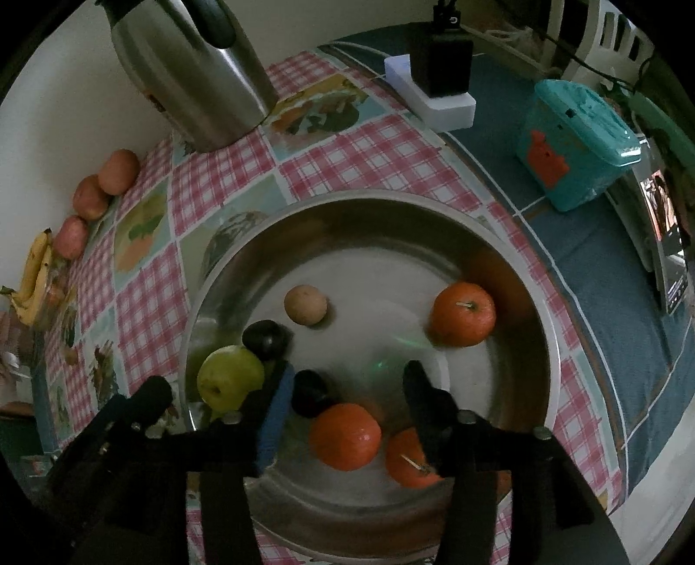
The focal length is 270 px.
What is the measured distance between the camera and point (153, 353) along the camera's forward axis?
199mm

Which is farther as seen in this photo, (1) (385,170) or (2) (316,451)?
(1) (385,170)

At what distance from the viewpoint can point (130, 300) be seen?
222mm

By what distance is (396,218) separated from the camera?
156 millimetres

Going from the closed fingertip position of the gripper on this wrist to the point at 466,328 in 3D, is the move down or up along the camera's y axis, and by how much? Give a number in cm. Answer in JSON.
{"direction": "up", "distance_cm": 2.1}

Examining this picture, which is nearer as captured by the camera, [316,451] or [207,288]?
[316,451]

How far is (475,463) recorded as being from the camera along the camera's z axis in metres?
0.060

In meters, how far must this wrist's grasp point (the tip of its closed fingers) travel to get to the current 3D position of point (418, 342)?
0.053

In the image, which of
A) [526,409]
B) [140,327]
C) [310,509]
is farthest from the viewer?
[140,327]

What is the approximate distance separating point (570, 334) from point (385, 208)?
15.4 cm

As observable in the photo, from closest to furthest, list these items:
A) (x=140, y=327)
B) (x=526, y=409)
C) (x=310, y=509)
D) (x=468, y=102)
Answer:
(x=526, y=409) < (x=310, y=509) < (x=468, y=102) < (x=140, y=327)

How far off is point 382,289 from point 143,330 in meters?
0.231

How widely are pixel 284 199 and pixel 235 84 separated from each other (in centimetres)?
14.9

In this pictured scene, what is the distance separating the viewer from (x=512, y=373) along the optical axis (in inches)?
5.20

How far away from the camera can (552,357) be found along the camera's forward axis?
4.25 inches

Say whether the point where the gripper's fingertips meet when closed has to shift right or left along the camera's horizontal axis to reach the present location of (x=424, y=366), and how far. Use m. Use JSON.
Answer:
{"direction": "right", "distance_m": 0.046}

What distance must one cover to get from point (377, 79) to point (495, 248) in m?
0.241

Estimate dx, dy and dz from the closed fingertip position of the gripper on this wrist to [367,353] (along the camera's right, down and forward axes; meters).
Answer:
(0.012, -0.003, 0.034)

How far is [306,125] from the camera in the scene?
0.720 ft

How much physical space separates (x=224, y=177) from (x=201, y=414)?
213mm

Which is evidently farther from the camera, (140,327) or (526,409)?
(140,327)

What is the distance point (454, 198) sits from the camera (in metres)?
0.174

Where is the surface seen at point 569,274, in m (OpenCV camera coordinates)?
(0.163, -0.018, 0.144)

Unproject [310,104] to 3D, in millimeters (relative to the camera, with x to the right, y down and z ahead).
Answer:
(-38, -208, 229)

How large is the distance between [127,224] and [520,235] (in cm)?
42.6

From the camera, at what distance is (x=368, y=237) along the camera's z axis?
170 mm

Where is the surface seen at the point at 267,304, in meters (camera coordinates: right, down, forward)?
(-0.055, 0.004, 0.180)
